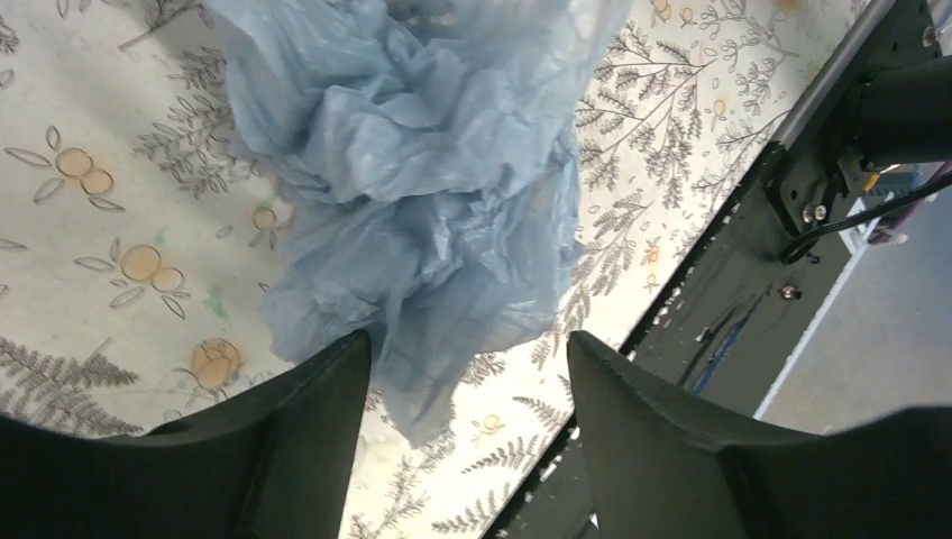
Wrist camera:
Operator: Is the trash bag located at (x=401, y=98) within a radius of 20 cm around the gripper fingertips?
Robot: Yes
